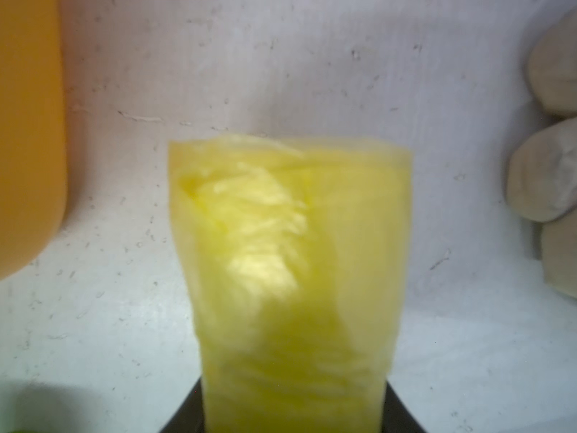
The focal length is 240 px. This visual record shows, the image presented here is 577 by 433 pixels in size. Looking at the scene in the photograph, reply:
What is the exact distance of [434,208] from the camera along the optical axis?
113mm

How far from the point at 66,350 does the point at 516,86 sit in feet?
0.795

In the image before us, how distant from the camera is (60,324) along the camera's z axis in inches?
4.88

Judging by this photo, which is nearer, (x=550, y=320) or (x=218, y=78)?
(x=218, y=78)

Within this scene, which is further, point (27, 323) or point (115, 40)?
point (27, 323)

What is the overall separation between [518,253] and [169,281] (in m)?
0.168

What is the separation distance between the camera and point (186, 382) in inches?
5.09

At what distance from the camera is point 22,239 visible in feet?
0.274

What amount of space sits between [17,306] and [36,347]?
0.022 metres

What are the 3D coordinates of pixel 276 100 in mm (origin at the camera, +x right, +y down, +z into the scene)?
(-5, -47, 104)

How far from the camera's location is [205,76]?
103 millimetres

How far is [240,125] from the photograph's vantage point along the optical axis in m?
0.106

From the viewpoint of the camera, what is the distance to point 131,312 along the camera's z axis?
122mm

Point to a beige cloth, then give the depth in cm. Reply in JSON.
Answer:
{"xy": [576, 188], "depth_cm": 9.5}

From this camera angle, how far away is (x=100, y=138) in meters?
0.107

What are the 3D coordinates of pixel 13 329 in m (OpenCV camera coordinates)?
(-0.140, 0.054, 0.125)

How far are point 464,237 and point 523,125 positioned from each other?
0.166 ft
